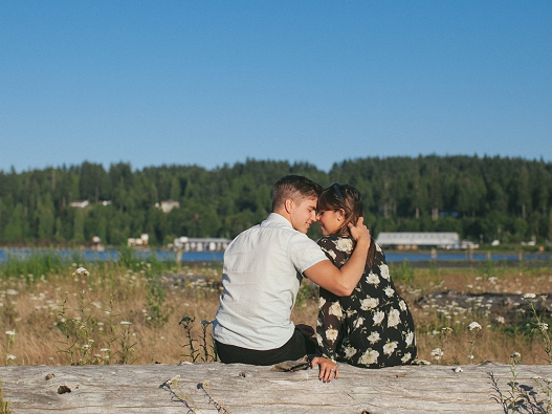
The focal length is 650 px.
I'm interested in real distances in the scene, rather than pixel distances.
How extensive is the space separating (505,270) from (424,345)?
10.2m

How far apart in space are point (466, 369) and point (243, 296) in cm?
138

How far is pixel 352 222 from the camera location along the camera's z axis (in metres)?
4.03

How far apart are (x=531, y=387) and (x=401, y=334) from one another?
0.81m

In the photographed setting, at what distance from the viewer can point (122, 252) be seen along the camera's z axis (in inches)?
531

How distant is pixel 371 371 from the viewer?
3766 millimetres

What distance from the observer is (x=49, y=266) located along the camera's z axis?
13677mm

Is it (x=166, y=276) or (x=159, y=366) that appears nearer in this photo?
(x=159, y=366)

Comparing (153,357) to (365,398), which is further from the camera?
(153,357)

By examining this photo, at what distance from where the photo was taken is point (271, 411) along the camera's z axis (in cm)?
360

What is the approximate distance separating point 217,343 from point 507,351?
13.4ft

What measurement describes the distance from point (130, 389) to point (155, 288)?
6224 mm

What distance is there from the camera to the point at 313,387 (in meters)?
3.63

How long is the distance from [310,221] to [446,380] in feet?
4.01

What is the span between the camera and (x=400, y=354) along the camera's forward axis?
13.5 ft

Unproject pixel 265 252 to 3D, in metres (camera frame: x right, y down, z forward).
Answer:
(-0.06, 0.26, 3.80)

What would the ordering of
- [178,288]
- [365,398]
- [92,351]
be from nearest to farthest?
[365,398] → [92,351] → [178,288]

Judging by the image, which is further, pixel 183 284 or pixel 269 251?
pixel 183 284

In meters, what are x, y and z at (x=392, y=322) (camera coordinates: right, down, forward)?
(0.73, 0.73, 4.11)

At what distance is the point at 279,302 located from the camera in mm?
3857

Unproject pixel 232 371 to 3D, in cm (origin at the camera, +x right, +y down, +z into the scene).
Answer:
(-25, 94, 375)

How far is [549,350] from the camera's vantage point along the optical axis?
4.19m

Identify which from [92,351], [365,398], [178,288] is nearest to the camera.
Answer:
[365,398]
